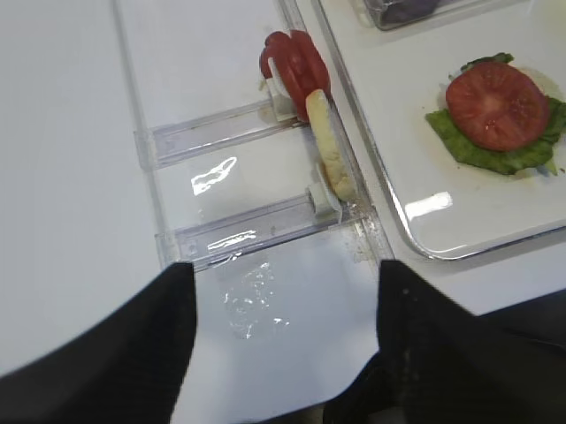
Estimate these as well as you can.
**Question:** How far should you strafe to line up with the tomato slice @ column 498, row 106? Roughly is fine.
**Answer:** Right 17 cm.

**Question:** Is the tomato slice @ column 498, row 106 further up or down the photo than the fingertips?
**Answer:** Up.

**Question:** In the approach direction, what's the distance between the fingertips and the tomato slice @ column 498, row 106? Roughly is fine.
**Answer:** Around 25 cm.

